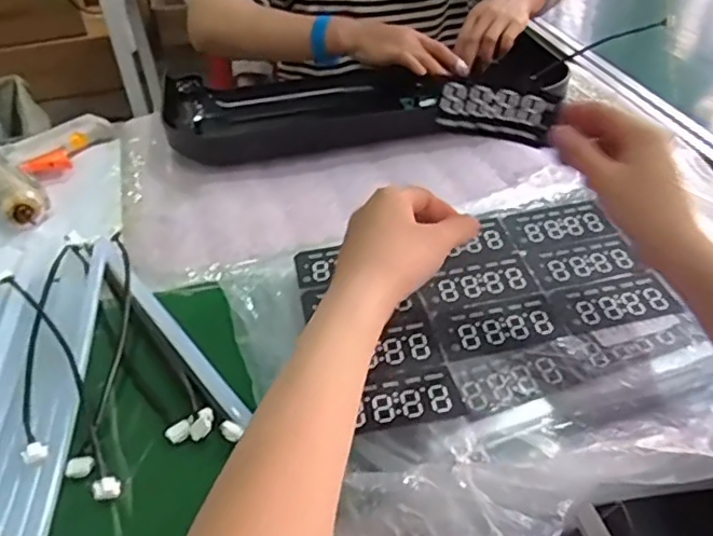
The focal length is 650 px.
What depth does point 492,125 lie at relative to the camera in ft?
1.59

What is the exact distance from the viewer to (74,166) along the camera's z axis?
73.3cm

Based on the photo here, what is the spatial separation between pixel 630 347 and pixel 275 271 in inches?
11.44

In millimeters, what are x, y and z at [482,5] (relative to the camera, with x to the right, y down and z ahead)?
(164, -340, 819)

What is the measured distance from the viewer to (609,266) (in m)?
0.53

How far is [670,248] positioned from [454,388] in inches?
6.60

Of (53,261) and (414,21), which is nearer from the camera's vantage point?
(53,261)

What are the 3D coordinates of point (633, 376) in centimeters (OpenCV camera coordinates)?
(19.2, 7.5, 43.7)

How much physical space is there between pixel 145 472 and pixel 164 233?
25.1cm

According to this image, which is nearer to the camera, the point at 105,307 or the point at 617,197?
the point at 617,197

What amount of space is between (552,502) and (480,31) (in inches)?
24.23

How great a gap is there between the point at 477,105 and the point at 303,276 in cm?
19.9

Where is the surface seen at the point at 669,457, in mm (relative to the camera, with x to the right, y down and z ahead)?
(184, 112, 371)

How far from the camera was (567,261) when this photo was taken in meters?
0.54

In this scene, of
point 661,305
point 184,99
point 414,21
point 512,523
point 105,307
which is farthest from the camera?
point 414,21

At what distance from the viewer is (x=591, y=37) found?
6.484 ft

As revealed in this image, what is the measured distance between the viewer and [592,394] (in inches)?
16.81

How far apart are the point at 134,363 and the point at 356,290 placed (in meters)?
0.23

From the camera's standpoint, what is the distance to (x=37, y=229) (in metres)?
0.66

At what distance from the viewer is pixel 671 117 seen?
75.8 cm

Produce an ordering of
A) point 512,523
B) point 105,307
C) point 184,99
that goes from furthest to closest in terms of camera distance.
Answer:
point 184,99 > point 105,307 > point 512,523

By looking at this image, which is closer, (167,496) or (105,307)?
(167,496)

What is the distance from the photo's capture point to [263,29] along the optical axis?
869 millimetres
